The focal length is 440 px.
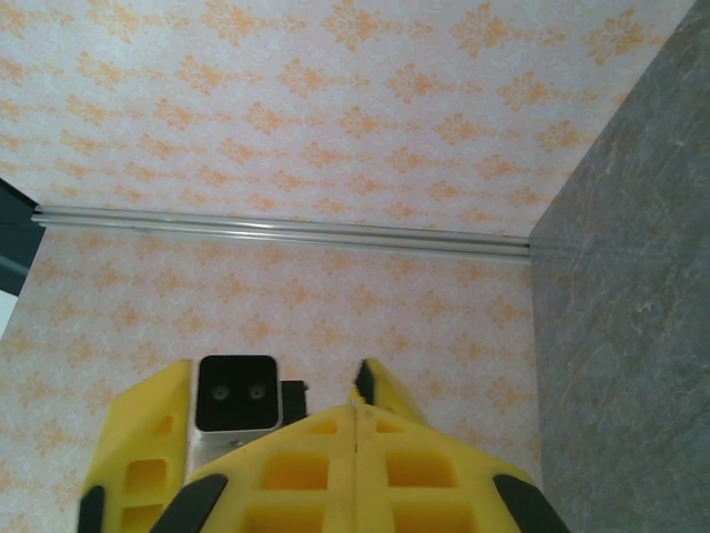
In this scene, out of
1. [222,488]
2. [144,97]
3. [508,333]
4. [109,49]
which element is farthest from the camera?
[508,333]

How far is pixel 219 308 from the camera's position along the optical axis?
2.569 ft

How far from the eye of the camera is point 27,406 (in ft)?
2.408

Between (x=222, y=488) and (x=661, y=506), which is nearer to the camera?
(x=222, y=488)

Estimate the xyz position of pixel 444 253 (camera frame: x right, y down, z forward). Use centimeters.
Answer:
(15.5, -1.7, 79.3)

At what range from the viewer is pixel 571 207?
56.0 cm

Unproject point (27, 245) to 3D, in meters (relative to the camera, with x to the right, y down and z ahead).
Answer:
(-1.810, -0.092, 2.338)

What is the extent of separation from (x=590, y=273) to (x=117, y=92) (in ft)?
2.012

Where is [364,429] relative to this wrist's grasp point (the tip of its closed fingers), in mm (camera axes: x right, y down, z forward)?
(1, -5, -15)

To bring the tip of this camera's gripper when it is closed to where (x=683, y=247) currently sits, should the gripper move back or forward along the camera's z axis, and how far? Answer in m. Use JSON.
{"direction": "forward", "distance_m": 0.241}

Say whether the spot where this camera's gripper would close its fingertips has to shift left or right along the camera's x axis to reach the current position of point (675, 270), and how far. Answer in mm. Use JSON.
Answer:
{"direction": "right", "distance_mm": 251}

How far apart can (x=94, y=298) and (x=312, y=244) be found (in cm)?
41.7

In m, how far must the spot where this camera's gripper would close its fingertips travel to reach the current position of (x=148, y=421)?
0.066

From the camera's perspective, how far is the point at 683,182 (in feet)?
1.114

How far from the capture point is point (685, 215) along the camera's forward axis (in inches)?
13.25

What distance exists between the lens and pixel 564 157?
22.06 inches

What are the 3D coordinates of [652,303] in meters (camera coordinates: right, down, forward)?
(0.252, 0.035, 0.370)

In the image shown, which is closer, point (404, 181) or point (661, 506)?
point (661, 506)

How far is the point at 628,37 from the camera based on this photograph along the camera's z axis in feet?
1.299

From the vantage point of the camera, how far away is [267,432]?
210mm

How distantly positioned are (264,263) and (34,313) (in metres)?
0.436

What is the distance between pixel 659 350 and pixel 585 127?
0.909 feet

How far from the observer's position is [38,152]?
2.255 ft

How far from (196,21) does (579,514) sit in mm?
662

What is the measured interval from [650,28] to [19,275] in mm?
2861

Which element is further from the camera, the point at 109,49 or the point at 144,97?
the point at 144,97

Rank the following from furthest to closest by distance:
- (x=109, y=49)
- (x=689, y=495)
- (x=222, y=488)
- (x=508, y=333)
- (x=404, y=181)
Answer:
(x=508, y=333) > (x=404, y=181) > (x=109, y=49) > (x=689, y=495) > (x=222, y=488)
